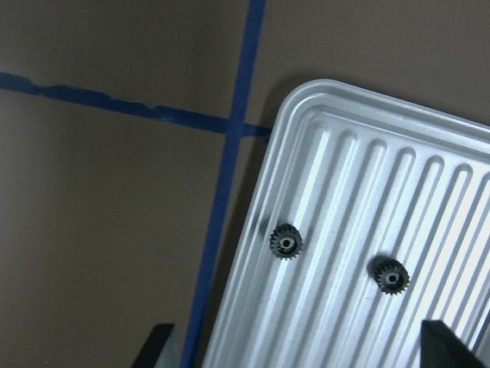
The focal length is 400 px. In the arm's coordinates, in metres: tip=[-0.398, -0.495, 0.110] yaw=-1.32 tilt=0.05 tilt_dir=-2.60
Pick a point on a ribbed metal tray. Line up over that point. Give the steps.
Ribbed metal tray: at (374, 174)
Where the gripper would land: (283, 255)
Gap right in the picture ≈ 0.063 m
Gap up in the picture ≈ 0.051 m
Picture right, in the arm's axes = (cos(yaw), sin(yaw)) = (cos(-1.32), sin(-1.32)) = (0.248, -0.969)
Picture up, in the arm's axes = (-sin(yaw), cos(yaw)) = (0.969, 0.248)
Move = gap right * picture right + gap up * picture up = 0.063 * (0.248, -0.969) + 0.051 * (0.969, 0.248) = (0.065, -0.048) m
New position = tip + move = (-0.398, -0.495) + (0.065, -0.048) = (-0.333, -0.543) m
Distance to move = sqrt(0.065^2 + (-0.048)^2) = 0.081 m
Lined up already (within 0.02 m)? 0.081 >= 0.02, so no
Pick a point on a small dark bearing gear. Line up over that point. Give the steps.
Small dark bearing gear: at (286, 243)
Where the gripper would land: (283, 255)
Gap right in the picture ≈ 0.003 m
Gap up in the picture ≈ 0.007 m
Picture right, in the arm's axes = (cos(yaw), sin(yaw)) = (cos(-1.32), sin(-1.32)) = (0.248, -0.969)
Picture up, in the arm's axes = (-sin(yaw), cos(yaw)) = (0.969, 0.248)
Move = gap right * picture right + gap up * picture up = 0.003 * (0.248, -0.969) + 0.007 * (0.969, 0.248) = (0.008, -0.001) m
New position = tip + move = (-0.398, -0.495) + (0.008, -0.001) = (-0.390, -0.496) m
Distance to move = sqrt(0.008^2 + (-0.001)^2) = 0.008 m
Lined up already (within 0.02 m)? 0.008 < 0.02, so yes
